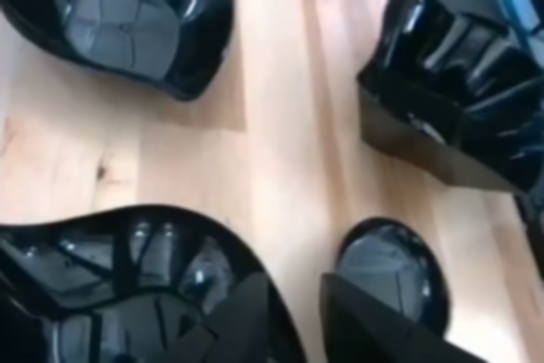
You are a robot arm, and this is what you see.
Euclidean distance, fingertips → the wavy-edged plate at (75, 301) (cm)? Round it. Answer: From the fingertips, the distance to the wavy-edged plate at (75, 301) comes to 6 cm.
